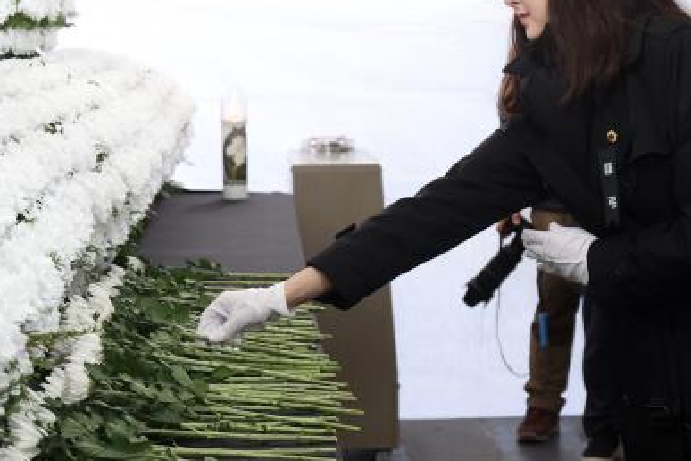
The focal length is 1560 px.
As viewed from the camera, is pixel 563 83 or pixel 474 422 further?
pixel 474 422

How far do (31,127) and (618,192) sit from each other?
3.25 ft

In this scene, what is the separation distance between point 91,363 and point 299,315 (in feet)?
4.08

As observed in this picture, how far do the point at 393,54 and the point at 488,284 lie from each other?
1.43m

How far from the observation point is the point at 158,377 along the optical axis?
2.59 m

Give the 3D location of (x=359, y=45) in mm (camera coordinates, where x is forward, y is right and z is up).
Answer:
(6813, 62, 806)

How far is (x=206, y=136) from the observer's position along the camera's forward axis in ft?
22.7

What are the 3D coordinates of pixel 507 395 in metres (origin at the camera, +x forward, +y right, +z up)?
(7.07, 0.73, -0.74)

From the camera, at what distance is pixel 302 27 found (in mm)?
6797

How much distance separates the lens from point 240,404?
2702 mm

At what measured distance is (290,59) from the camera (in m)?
6.82

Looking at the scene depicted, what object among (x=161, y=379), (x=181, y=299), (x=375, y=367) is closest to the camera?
(x=161, y=379)

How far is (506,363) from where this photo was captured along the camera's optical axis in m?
7.00

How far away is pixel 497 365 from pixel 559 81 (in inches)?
173

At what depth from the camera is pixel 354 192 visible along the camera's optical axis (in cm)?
620

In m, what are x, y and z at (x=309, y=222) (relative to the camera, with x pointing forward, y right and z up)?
(6.24, -0.14, 0.03)

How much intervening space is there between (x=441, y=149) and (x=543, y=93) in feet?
13.5

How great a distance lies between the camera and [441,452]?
663 cm

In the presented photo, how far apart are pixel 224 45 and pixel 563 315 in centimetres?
187

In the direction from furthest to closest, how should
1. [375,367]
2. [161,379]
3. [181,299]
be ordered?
[375,367] > [181,299] > [161,379]

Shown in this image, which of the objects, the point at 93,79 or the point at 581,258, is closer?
the point at 581,258

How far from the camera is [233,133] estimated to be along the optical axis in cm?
558
